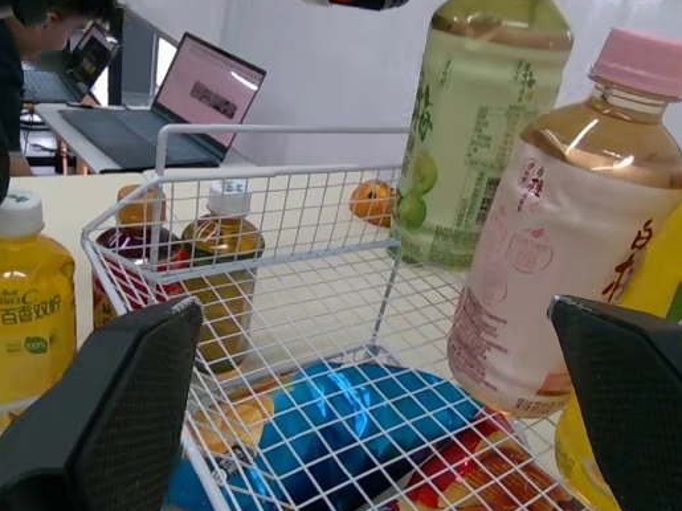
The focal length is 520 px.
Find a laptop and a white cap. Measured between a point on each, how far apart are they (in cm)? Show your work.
Laptop: pixel (209, 86), depth ≈ 112.5 cm
White cap: pixel (229, 199), depth ≈ 35.3 cm
Offset across the image ≈ 40.0 cm
Depth offset = 112.5 − 35.3 = 77.2 cm
Total distance = √(offset across the image² + depth offset²) = √(40.0² + 77.2²) = 86.9 cm
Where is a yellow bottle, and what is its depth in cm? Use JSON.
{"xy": [17, 295], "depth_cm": 29.3}
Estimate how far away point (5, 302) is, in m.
0.29
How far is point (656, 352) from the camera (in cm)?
7.2
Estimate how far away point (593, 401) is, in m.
0.09
